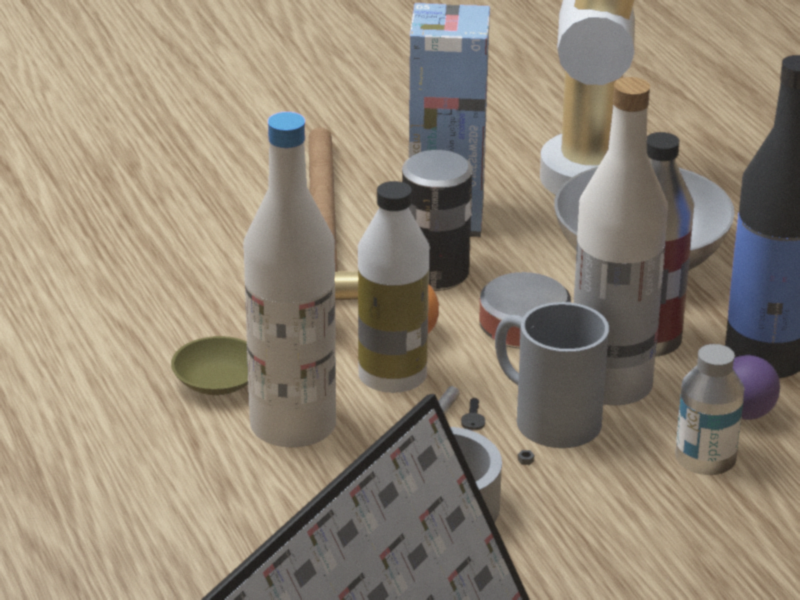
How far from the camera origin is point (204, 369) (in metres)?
2.066

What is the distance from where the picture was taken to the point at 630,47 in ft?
7.310

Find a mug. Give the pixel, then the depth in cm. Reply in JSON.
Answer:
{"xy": [558, 372], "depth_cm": 193.4}

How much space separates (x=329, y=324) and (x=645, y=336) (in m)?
0.284

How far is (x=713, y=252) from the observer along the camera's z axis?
217.7 centimetres

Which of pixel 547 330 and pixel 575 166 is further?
pixel 575 166

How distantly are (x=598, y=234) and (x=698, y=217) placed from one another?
1.106 ft

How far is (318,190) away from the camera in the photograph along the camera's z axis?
229.2cm

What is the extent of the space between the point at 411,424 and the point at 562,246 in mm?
585

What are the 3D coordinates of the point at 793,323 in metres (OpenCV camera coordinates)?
(0.351, 0.021, 2.037)

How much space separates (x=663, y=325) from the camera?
207.7 cm

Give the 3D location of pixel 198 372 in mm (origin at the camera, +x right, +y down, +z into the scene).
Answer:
(-182, 65, 2062)

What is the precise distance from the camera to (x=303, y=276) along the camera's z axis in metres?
1.882

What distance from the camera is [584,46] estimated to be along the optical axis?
223.2 cm

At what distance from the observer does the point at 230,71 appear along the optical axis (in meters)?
2.559

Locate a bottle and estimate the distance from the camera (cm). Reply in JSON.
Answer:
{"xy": [624, 247], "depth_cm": 194.0}

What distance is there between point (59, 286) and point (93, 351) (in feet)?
0.387

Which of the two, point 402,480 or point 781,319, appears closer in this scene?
point 402,480
